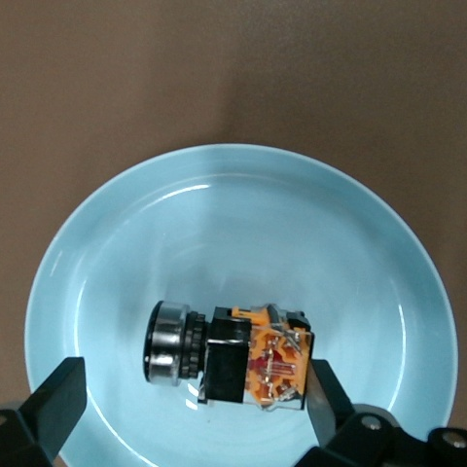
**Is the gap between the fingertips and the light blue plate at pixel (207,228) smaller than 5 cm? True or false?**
False

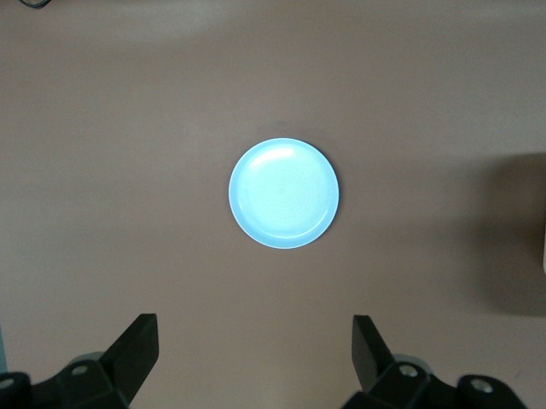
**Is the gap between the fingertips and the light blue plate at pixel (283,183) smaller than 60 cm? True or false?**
True

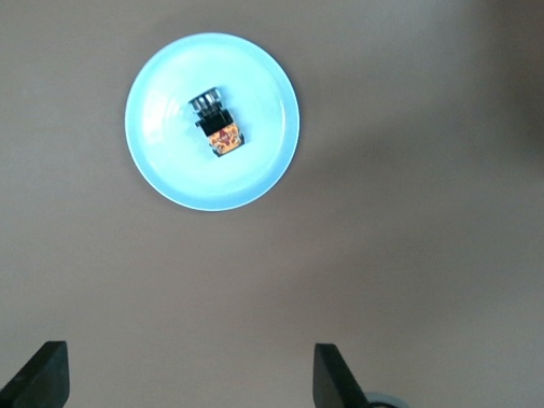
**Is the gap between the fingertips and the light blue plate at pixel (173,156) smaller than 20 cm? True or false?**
False

